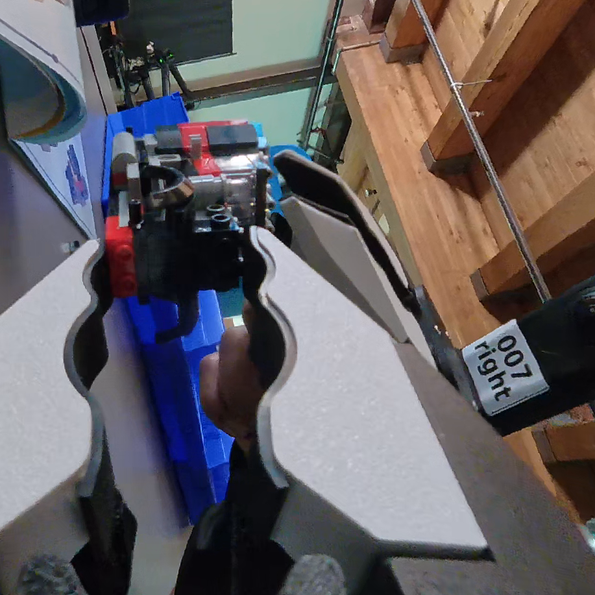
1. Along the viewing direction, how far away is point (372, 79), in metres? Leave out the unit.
5.155
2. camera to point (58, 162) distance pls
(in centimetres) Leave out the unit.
28.7
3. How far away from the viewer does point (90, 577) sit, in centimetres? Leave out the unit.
19.6
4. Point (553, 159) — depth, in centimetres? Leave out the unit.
392.3
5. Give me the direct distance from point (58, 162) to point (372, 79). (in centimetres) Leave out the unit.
530.0
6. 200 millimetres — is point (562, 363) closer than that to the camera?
No
